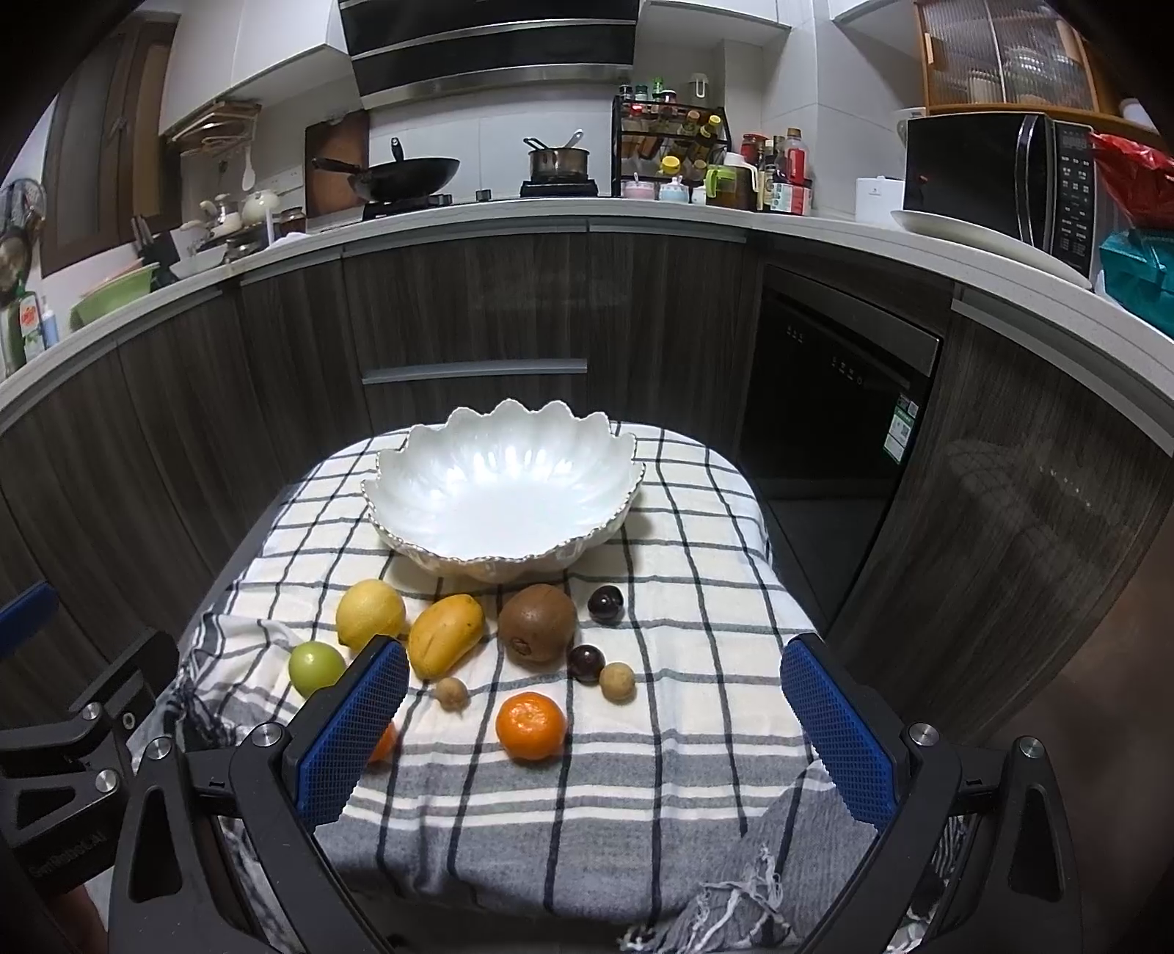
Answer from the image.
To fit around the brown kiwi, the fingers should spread 0.057 metres.
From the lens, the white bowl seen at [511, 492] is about 0.512 metres away.
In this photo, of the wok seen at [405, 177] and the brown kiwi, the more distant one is the wok.
